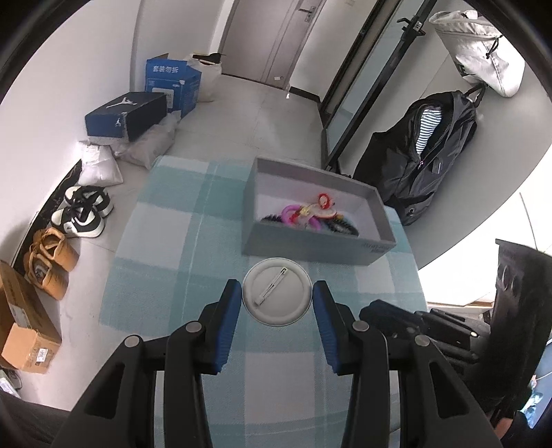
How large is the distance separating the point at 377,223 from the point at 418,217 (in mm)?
347

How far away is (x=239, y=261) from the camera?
0.23 m

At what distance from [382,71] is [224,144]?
2.835 ft

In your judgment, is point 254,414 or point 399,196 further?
point 399,196

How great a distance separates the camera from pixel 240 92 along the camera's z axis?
153.7cm

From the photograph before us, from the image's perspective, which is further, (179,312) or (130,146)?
(130,146)

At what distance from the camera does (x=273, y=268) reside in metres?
0.13

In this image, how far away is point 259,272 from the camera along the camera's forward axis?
0.409 feet

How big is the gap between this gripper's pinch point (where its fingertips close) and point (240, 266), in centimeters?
9.8

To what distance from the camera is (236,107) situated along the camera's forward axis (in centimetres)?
133.7

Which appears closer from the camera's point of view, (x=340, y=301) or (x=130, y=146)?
(x=340, y=301)

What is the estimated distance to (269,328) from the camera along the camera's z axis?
0.20 meters

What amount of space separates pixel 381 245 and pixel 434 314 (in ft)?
0.35

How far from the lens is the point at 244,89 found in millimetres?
1607

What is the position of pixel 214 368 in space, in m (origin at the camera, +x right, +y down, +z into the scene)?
(-0.022, 0.047, 0.062)

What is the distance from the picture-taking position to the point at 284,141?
123.2cm

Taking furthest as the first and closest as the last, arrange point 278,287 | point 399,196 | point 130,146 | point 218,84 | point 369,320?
point 218,84 → point 130,146 → point 399,196 → point 369,320 → point 278,287

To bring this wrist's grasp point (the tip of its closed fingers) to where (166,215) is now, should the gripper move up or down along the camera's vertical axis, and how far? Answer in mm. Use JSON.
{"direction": "up", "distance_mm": 58}

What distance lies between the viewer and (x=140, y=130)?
0.67 meters

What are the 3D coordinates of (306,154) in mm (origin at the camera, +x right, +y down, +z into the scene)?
(188, -494, 1225)

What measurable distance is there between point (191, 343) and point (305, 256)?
186 millimetres

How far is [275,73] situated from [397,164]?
2.07 m

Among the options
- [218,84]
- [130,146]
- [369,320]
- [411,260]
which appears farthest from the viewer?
[218,84]

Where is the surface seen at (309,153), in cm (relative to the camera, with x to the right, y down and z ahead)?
(21.0, -50.6, 124.0)

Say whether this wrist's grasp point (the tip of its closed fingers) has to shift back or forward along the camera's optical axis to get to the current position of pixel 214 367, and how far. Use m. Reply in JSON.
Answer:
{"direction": "back", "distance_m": 0.068}

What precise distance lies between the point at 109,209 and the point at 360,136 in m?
1.12

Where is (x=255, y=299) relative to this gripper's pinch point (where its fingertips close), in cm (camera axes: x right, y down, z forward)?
(-1.1, 0.2, -1.3)
